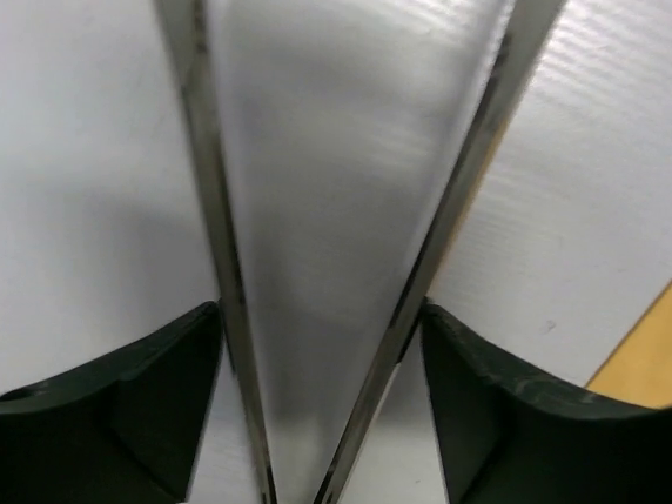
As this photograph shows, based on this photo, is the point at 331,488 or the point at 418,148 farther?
the point at 331,488

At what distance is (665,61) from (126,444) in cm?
15.1

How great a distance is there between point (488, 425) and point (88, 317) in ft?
0.449

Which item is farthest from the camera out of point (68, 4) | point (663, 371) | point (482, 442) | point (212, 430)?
point (212, 430)

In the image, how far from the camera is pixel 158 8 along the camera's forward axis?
11.7 centimetres

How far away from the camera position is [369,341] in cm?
15.5

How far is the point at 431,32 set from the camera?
116mm

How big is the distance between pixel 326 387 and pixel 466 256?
0.068 m

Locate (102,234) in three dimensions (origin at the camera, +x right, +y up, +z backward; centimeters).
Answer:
(-7.3, 0.5, -14.4)

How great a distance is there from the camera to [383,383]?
16.2cm

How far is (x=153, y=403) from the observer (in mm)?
95

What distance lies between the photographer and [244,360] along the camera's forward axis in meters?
0.161

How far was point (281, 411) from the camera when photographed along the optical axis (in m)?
0.170

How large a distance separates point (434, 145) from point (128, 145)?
0.087 metres

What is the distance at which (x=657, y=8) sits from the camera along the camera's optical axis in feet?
0.365

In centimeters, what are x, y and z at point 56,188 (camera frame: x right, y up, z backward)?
(-8.4, 1.9, -13.9)

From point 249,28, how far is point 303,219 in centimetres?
5.3

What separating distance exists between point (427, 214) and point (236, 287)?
64 millimetres

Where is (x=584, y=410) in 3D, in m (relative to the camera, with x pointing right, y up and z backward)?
(0.034, -0.022, -0.062)

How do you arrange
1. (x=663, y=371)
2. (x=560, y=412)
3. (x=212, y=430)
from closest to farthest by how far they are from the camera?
(x=560, y=412) < (x=663, y=371) < (x=212, y=430)

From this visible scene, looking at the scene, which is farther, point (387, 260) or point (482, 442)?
point (387, 260)

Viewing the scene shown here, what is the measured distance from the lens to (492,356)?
9.7 centimetres

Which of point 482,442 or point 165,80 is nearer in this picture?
point 482,442
